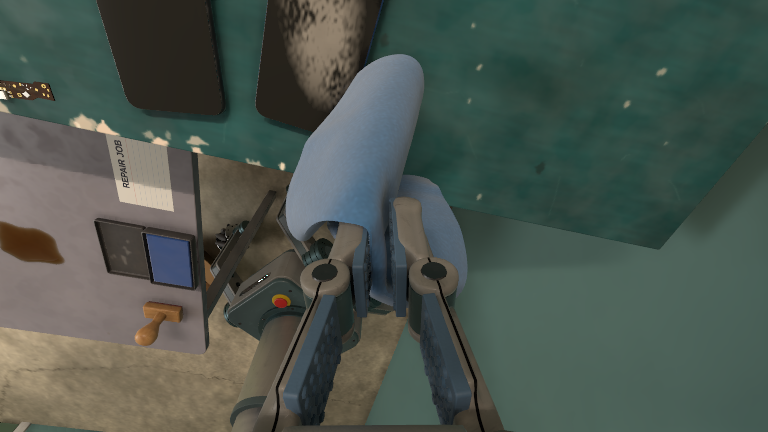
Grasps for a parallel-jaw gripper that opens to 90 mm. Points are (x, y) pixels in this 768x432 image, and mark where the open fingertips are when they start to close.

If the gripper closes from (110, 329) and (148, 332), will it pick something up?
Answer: No

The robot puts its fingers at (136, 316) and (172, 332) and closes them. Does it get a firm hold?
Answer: Yes

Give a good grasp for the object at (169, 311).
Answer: [[133, 323], [172, 331]]

